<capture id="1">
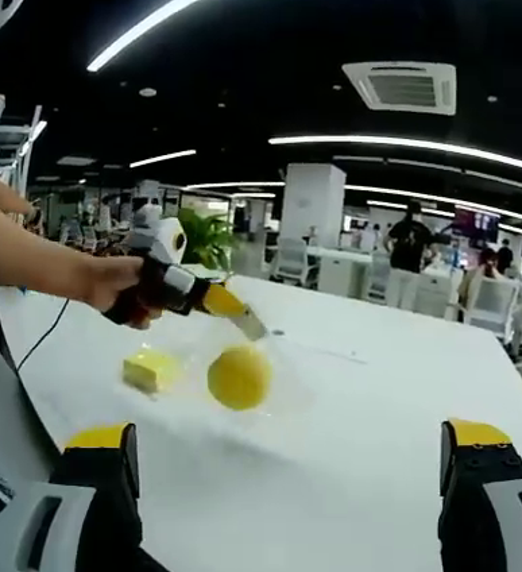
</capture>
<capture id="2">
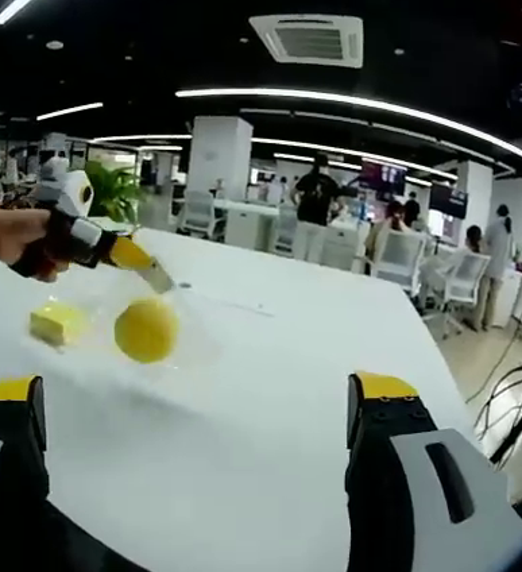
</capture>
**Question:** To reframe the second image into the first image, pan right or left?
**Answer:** left

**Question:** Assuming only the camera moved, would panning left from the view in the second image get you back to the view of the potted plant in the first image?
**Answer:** yes

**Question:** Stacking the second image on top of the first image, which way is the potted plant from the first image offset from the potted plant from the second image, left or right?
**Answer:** right

